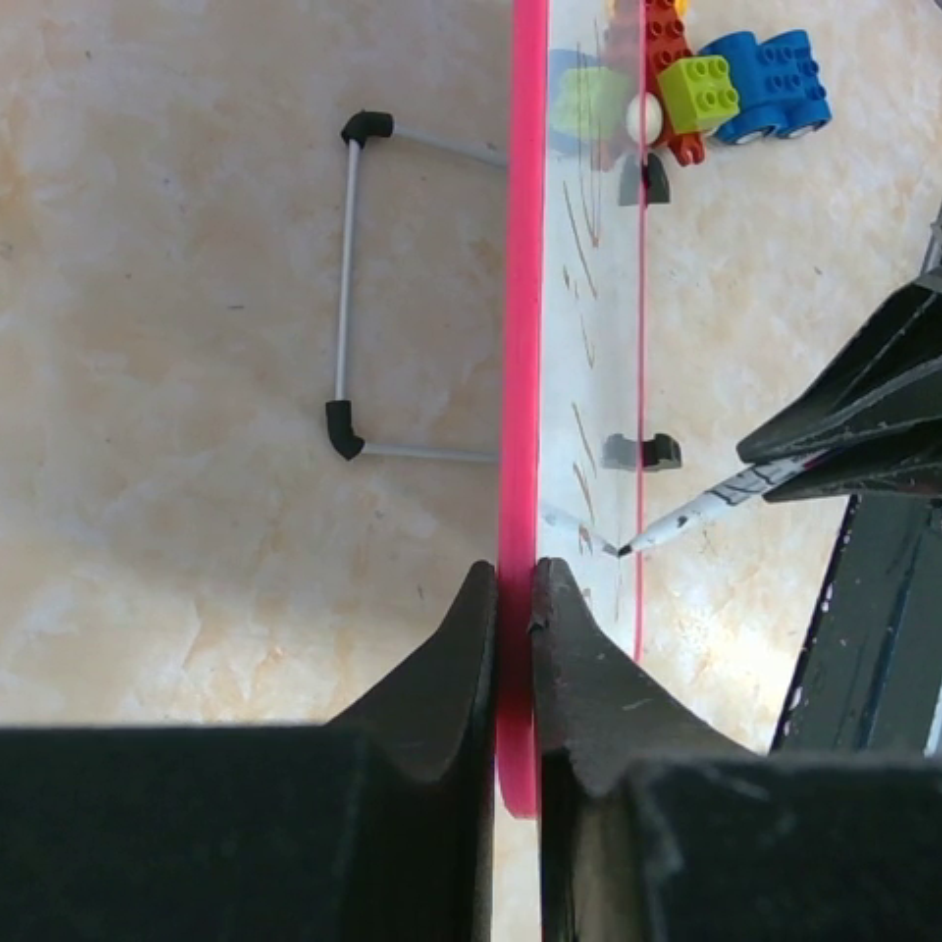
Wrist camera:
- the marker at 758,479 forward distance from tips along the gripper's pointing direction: 100mm.
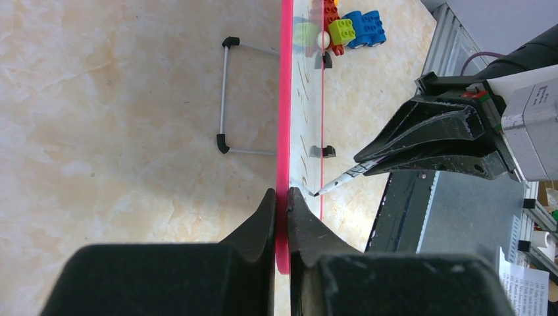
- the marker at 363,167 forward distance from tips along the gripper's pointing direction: 92mm.
